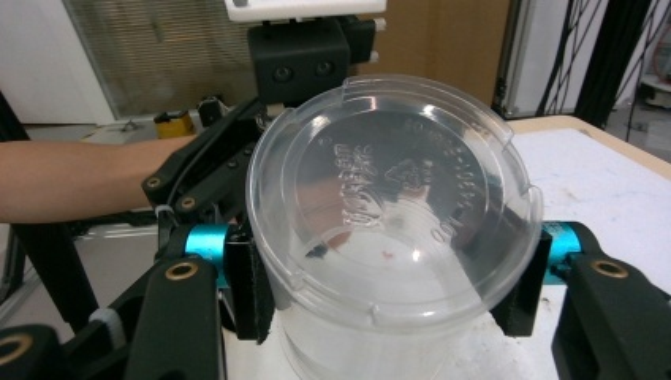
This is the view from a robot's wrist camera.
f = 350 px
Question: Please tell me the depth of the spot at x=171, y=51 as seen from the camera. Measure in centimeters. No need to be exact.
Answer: about 226 cm

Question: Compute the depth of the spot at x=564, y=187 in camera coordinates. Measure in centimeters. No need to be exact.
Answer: about 41 cm

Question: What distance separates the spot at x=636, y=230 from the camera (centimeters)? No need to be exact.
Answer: about 34 cm

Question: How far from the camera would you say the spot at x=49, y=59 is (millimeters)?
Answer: about 2135 mm

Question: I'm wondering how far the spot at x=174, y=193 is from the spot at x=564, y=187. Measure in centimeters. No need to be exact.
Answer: about 43 cm

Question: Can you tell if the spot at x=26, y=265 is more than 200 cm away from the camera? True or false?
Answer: false

